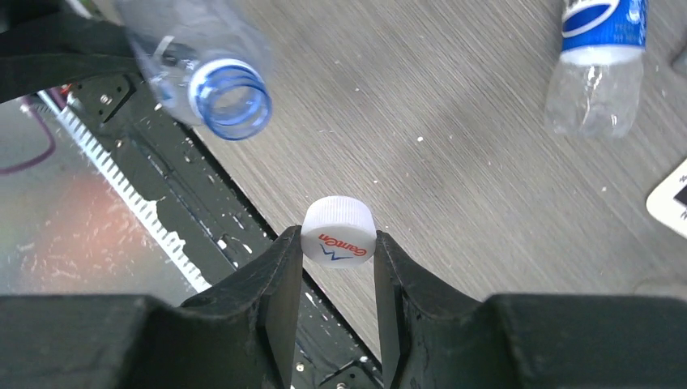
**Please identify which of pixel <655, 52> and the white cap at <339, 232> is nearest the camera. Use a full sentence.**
Looking at pixel <655, 52> and the white cap at <339, 232>, what sits nearer the lens is the white cap at <339, 232>.

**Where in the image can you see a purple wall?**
I don't see a purple wall.

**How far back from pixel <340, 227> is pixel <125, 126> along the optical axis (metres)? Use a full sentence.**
Pixel <125, 126> is more remote from the camera than pixel <340, 227> by 0.292 m.

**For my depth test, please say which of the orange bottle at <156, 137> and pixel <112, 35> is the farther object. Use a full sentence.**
I'd need a view that shows the orange bottle, and this one doesn't.

